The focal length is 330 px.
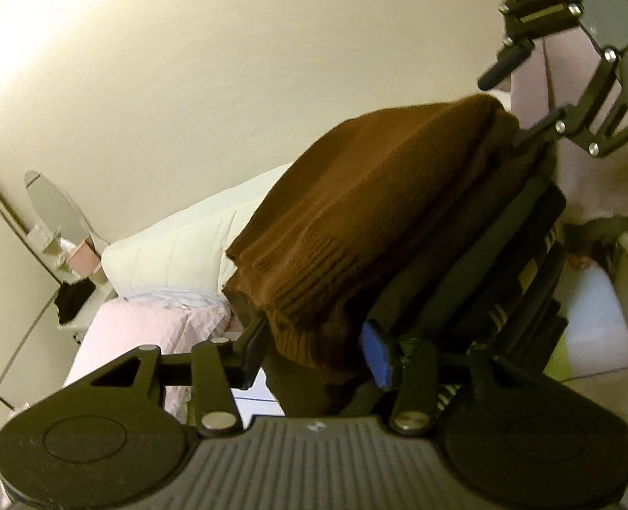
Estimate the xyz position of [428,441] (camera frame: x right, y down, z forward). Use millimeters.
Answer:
(23, 37, 55)

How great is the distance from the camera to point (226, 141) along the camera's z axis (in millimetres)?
792

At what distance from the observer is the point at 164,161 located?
34.49 inches

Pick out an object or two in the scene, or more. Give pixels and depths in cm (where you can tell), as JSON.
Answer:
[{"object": "folded brown knit sweater", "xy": [367, 211], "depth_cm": 18.8}, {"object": "white pillow", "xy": [181, 237], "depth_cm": 84.1}, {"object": "wall", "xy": [278, 52], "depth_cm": 61.1}, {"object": "oval mirror", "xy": [52, 202]}]

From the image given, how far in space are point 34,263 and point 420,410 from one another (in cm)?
203.3

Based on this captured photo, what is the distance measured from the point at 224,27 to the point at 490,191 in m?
0.678

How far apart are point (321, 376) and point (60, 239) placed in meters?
1.647

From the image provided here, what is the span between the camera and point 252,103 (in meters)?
0.708

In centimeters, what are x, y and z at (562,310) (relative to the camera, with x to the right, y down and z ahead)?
(41.1, 9.6, 42.4)

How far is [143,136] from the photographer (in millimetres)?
831

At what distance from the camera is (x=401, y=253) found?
0.631 ft

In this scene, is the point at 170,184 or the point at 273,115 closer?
the point at 273,115

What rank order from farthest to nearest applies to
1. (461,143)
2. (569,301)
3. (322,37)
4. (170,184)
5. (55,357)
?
1. (55,357)
2. (170,184)
3. (322,37)
4. (569,301)
5. (461,143)

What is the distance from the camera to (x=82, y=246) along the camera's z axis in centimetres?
123.3

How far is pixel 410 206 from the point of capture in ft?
0.621

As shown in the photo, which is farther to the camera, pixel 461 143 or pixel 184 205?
pixel 184 205

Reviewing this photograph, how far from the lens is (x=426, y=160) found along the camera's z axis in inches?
7.82
